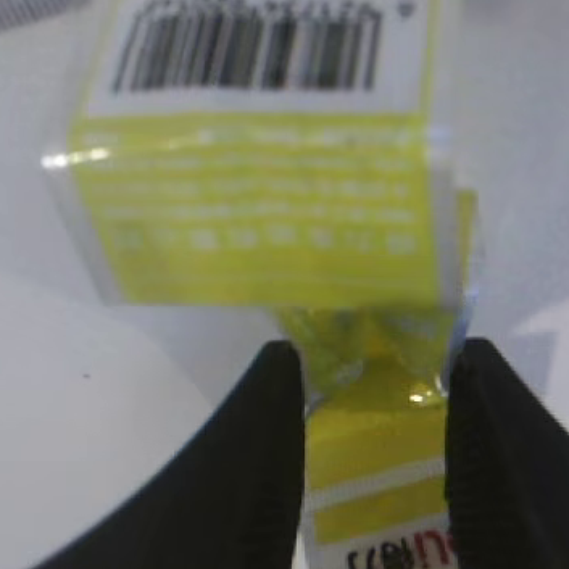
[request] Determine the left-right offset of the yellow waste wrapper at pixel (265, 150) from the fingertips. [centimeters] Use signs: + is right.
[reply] -1.0
